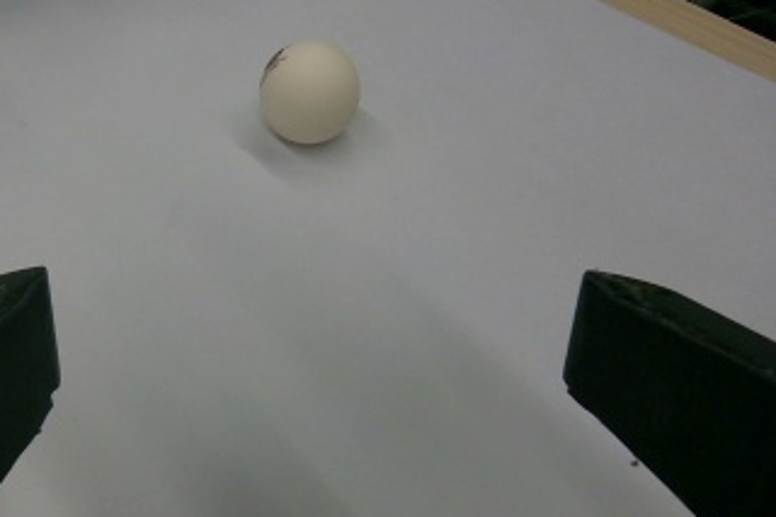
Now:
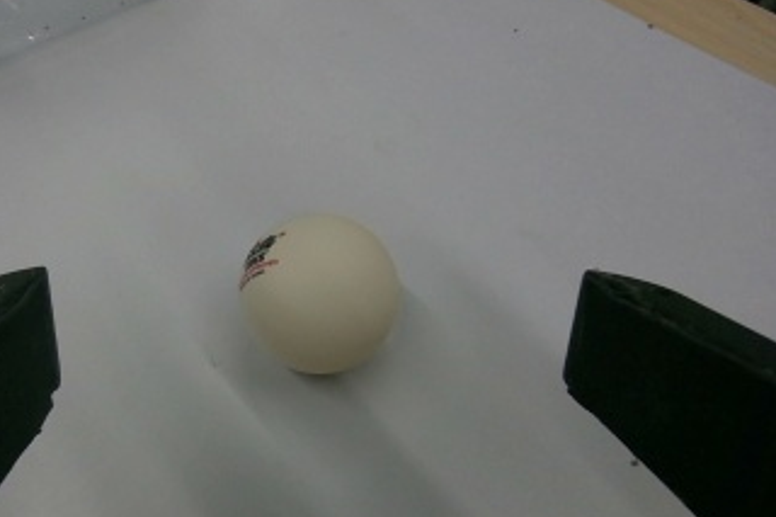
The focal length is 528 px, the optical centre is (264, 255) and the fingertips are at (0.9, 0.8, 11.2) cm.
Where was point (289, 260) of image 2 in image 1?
[295, 58]
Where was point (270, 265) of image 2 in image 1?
[282, 60]
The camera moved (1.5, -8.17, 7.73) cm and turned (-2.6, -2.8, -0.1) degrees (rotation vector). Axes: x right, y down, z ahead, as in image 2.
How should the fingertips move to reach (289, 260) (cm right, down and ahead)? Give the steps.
In image 1: (295, 58)
Lens distortion: small
Without the rotation = (295, 58) rotated by (2.6, 2.8, 0.1) degrees = (322, 29)
Disparity in y = 29 - 260 = -231 px
Pixels from centre = 29 - 255 = -226 px
Depth = (focal length * move down - pixels from centre * move ahead) / disparity = (528 * (-8.17) - (-226) * 7.73) / (-231) = (-4313.76 - (-1746.98)) / (-231) = -2566.78 / (-231) = 11.1 cm
Right of the camera = (x - centre x) * depth / focal length = (289 - 264) * 11.1 / 528 = 0.5 cm
Down from the camera = (y - centre y) * depth / focal length = (260 - 255) * 11.1 / 528 = 0.1 cm
From the fingertips = (right, down, depth) - fingertips = (0.5, 0.1, 11.1) - (0.9, 0.8, 11.2) = (-0.4, -0.7, -0.1) cm
Between the fingers? yes
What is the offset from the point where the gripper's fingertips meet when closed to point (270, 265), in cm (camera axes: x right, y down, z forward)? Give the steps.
In image 1: (282, 60)
Lens distortion: small
Without the rotation = (282, 60) rotated by (2.6, 2.8, 0.1) degrees = (309, 32)
Disparity in y = 32 - 265 = -233 px
Pixels from centre = 32 - 255 = -223 px
Depth = (focal length * move down - pixels from centre * move ahead) / disparity = (528 * (-8.17) - (-223) * 7.73) / (-233) = (-4313.76 - (-1723.79)) / (-233) = -2589.97 / (-233) = 11.1 cm
Right of the camera = (x - centre x) * depth / focal length = (270 - 264) * 11.1 / 528 = 0.1 cm
Down from the camera = (y - centre y) * depth / focal length = (265 - 255) * 11.1 / 528 = 0.2 cm
From the fingertips = (right, down, depth) - fingertips = (0.1, 0.2, 11.1) - (0.9, 0.8, 11.2) = (-0.8, -0.6, -0.1) cm
Between the fingers? yes
